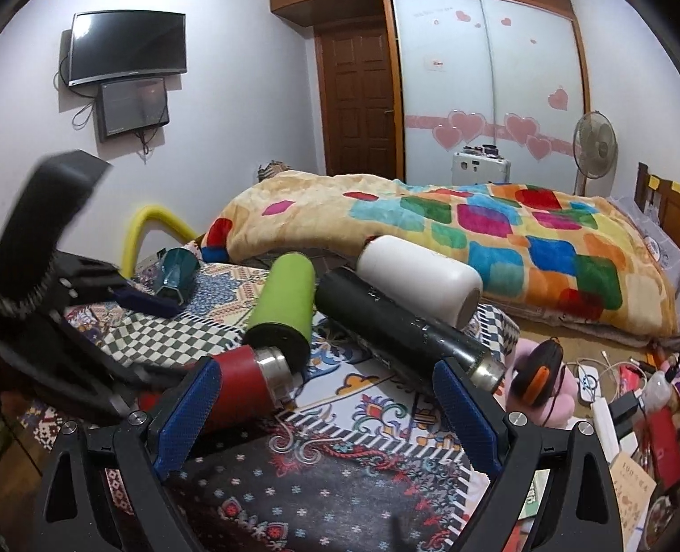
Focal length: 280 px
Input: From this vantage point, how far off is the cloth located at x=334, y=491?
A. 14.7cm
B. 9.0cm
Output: A.
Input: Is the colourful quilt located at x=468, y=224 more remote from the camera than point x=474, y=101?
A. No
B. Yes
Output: A.
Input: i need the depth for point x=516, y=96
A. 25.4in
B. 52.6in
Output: B.
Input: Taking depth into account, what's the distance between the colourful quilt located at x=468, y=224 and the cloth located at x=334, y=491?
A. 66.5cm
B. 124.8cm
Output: A.
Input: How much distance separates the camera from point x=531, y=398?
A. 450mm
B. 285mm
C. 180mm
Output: B.
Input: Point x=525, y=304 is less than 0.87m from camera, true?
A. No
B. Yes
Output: B.
